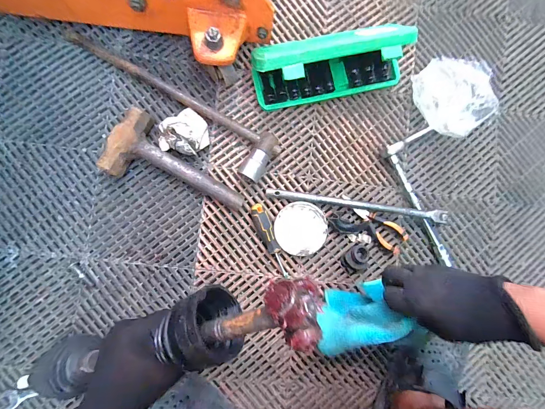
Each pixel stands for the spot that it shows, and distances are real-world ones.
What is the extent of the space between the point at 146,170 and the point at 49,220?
191 mm

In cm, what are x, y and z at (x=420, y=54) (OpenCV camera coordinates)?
(31.8, -32.1, 55.3)

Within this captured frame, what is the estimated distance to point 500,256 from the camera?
0.544 meters

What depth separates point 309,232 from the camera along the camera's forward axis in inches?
19.75

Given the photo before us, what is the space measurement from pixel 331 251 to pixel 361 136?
0.246m

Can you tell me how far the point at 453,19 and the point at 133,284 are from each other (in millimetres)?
856

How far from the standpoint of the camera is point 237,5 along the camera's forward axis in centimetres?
41.1

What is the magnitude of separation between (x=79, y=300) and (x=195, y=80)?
1.527 ft

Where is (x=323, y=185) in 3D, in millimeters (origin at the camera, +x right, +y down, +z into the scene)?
(104, -38, 524)

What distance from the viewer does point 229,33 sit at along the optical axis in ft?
1.432

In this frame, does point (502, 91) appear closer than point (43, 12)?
No

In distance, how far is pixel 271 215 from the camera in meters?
0.503

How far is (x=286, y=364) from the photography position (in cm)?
49.6

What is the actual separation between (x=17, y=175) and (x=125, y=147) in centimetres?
21.5

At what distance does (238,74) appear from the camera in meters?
0.519

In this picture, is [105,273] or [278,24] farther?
[278,24]

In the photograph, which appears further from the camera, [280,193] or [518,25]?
[518,25]

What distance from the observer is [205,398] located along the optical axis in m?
0.432

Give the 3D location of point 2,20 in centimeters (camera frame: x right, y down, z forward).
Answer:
(-51.4, -35.1, 49.3)

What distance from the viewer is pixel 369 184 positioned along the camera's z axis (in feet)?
1.744

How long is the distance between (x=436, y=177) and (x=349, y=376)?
0.440 meters
